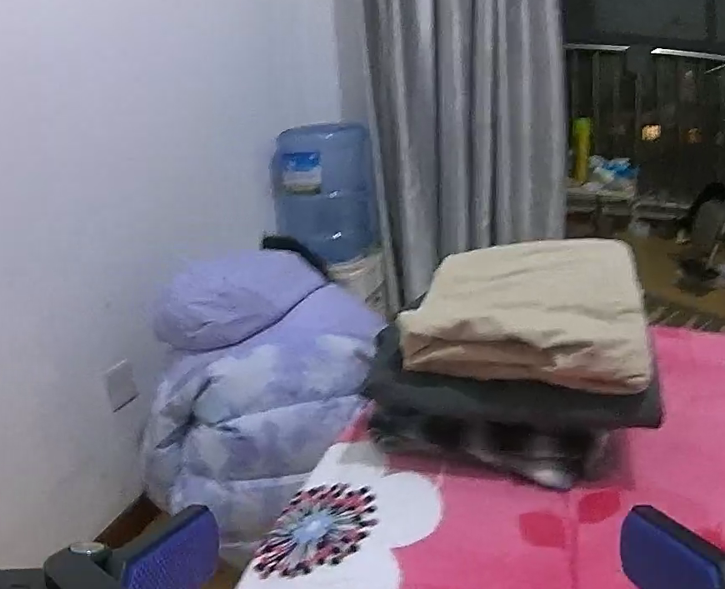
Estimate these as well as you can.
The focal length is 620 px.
Weighing the point at (652, 17) against the point at (257, 472) for camera distance, the nearer is the point at (257, 472).
The point at (457, 179) lies at roughly 173 centimetres from the camera.
The point at (705, 176) lies at roughly 296 centimetres from the camera.
The distance between the lens and the point at (639, 47) is 290 centimetres.
The point at (312, 587) is at a depth of 48 centimetres.
Measured point to point, the point at (642, 43) and the point at (652, 17) are 16 centimetres apart.
The distance from the point at (457, 179) to the point at (257, 472) is 108 centimetres.
